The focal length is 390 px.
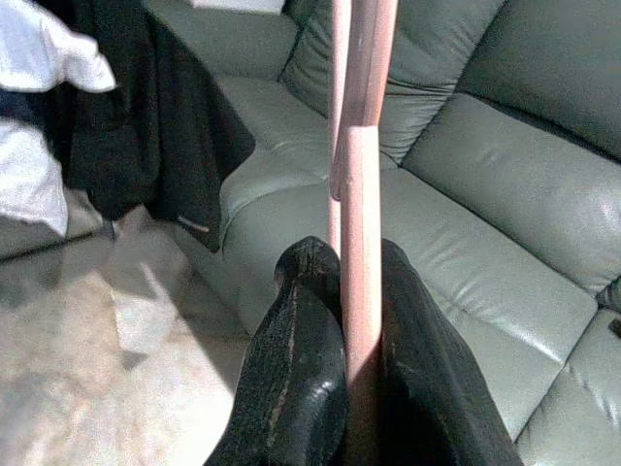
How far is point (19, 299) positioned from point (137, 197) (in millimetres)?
573

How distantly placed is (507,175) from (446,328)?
2.863ft

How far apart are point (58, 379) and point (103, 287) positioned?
23.3 centimetres

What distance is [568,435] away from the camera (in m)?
0.477

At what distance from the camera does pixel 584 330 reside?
66.4cm

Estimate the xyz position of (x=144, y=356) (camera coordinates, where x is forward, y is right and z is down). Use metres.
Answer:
(0.851, -0.364, 0.276)

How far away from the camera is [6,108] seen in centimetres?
40.5

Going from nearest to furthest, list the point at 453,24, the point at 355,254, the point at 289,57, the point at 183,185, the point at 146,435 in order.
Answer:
the point at 355,254
the point at 183,185
the point at 146,435
the point at 453,24
the point at 289,57

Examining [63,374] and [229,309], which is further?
[229,309]

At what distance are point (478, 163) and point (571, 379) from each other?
18.43 inches

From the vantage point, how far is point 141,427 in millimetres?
749

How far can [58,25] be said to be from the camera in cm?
39.3

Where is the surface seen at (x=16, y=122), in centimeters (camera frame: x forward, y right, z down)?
(41.7, -31.6, -11.7)

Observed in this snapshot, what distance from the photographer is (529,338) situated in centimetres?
60.6

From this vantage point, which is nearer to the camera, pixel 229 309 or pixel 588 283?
pixel 588 283

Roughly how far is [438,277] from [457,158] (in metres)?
0.346

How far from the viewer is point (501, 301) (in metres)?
0.647

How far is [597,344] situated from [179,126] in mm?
727

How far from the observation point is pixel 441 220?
2.603 feet

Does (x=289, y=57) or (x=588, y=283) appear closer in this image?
(x=588, y=283)

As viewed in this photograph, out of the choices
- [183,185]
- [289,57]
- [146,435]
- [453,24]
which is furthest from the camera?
[289,57]

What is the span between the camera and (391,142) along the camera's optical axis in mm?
973

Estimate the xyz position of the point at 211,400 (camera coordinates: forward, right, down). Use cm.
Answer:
(81.1, -20.7, 35.4)
